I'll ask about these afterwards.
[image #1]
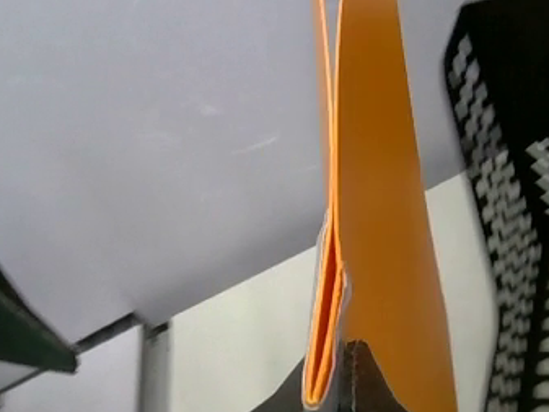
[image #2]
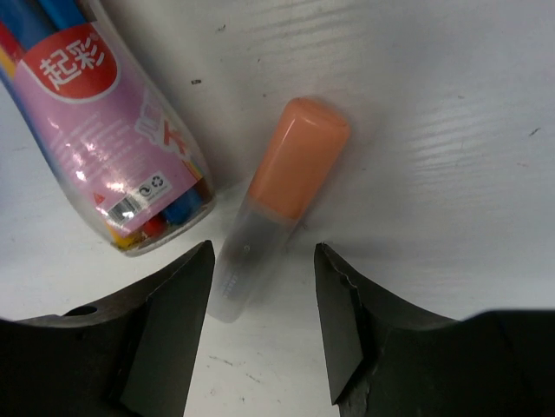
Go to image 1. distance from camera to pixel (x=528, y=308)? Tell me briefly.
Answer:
0.551 m from the camera.
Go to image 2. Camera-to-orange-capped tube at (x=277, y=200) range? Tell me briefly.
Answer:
Maybe 0.126 m.
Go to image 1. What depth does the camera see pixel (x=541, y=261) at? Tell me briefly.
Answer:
The depth is 0.587 m.
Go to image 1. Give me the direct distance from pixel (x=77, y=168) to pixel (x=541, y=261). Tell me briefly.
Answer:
0.513 m
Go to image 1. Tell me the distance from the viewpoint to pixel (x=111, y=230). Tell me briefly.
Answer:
I'd estimate 0.811 m.
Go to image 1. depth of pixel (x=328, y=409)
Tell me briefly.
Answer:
0.098 m from the camera.
